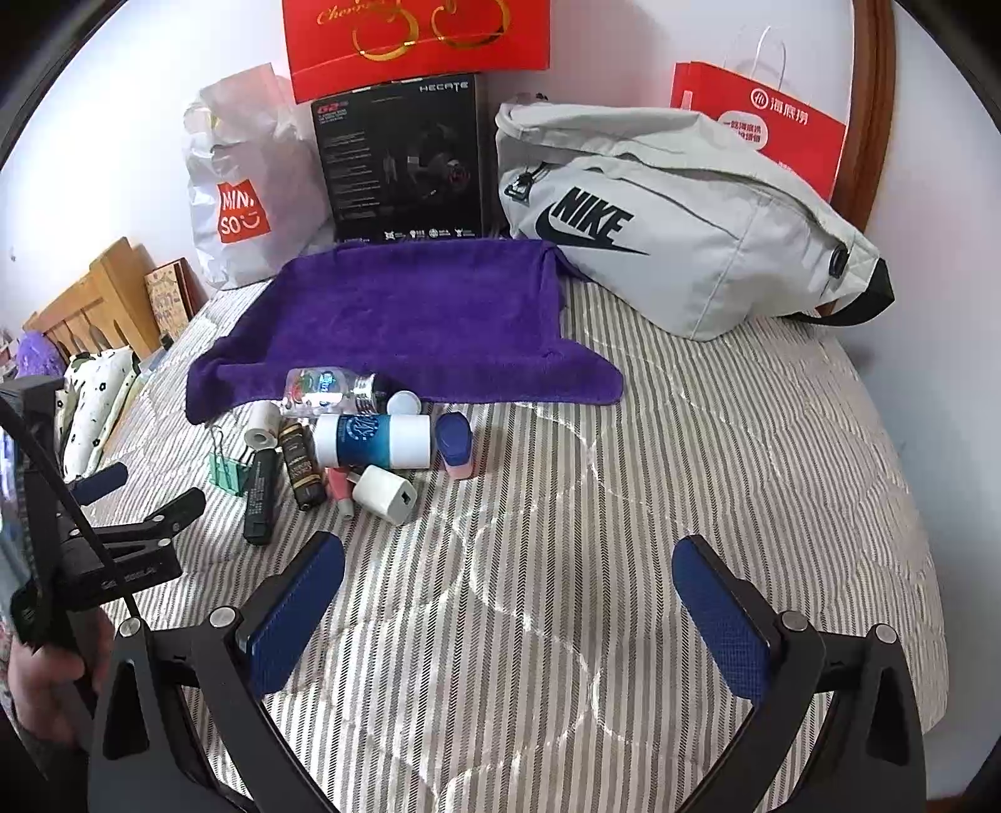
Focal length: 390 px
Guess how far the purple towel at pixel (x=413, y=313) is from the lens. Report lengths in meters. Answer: 0.36 meters
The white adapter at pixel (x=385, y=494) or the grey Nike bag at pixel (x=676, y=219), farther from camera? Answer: the grey Nike bag
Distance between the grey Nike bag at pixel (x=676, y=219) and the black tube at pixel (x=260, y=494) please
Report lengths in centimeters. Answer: 39 centimeters
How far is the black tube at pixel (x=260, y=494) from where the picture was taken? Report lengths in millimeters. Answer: 231 millimeters
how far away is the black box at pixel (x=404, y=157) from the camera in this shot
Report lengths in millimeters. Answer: 369 millimeters
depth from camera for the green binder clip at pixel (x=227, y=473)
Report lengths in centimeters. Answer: 24 centimeters
